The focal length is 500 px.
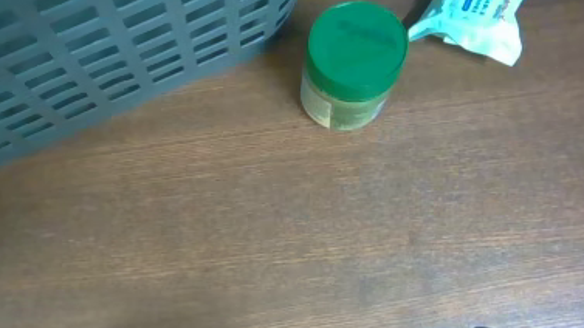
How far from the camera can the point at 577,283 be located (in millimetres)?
395

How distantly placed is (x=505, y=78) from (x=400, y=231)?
157 millimetres

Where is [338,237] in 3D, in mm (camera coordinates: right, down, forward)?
(33, 56, 396)

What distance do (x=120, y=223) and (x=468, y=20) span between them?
1.045 ft

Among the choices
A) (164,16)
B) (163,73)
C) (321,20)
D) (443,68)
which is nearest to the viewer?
(164,16)

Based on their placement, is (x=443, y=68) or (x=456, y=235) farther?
(x=443, y=68)

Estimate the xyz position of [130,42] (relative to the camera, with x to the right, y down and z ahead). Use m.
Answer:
(-0.104, -0.079, 0.313)

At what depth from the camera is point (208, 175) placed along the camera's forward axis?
15.93 inches

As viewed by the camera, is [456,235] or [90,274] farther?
[456,235]

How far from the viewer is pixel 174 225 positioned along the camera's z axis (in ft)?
1.284

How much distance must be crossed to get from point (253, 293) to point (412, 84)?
21.5 centimetres

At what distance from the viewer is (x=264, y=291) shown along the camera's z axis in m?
0.380

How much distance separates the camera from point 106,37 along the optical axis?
29.2 cm

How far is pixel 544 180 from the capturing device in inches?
16.43

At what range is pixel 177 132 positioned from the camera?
1.360ft

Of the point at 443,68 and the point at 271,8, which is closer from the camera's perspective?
the point at 271,8

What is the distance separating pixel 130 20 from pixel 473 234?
290 millimetres

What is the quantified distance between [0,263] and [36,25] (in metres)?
0.226

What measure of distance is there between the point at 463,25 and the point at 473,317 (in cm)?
22.2

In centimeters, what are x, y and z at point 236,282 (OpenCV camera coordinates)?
(-4.3, 9.0, 38.1)

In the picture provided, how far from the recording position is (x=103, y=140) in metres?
0.410

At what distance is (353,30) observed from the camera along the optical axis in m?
0.354

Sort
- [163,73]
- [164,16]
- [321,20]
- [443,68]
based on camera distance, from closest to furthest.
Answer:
[164,16] < [321,20] < [163,73] < [443,68]
